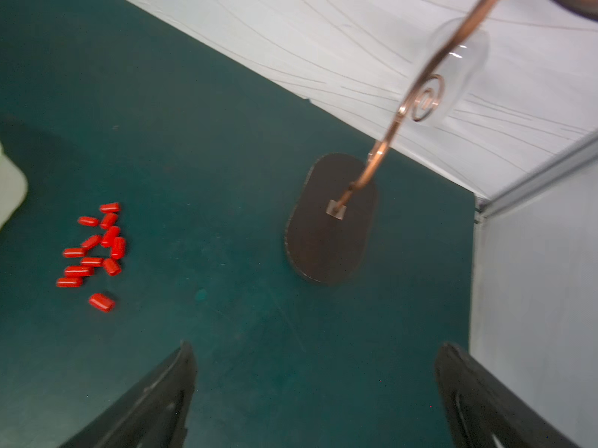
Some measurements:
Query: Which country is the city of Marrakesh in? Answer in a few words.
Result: Morocco
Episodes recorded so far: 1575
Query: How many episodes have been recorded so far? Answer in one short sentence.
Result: So far, 1575 episodes have been recorded.
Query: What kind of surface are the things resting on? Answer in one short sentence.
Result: They are resting on a flat, dark green surface.
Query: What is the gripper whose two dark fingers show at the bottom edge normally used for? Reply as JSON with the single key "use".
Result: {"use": "grasping and moving objects"}
Query: Can you tell how far the surface at (255, 340) is from the camera, in mm?
Result: ~326 mm
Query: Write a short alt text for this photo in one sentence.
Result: Small red cylinders lie in a loose group near a copper-coloured stand, seen from above with two dark gripper fingers in view.
Query: What is the depth value of the surface at (417, 353), in mm?
Result: ~363 mm
Query: In the actual world, the surface at (424, 173) is how far from the point @ (92, 262), in mm?
Result: ~574 mm
Query: In this image, which is closer: the surface at (210, 415) or the surface at (483, 302)?
Result: the surface at (210, 415)
